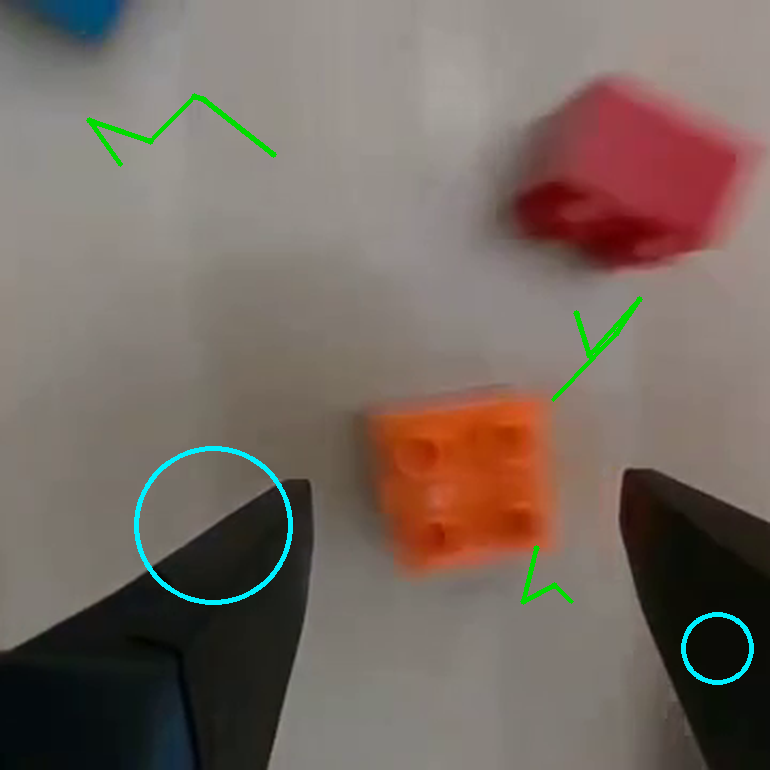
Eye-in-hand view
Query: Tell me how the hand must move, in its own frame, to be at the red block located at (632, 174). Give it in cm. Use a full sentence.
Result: The end effector reaches the red block located at (632, 174) with its fingertips after moving 2.9 cm right, 4.8 cm up and 2.7 cm forward.
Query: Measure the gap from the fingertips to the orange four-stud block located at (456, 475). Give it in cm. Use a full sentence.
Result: Measured from the fingertips, the orange four-stud block located at (456, 475) is 2.2 cm away.
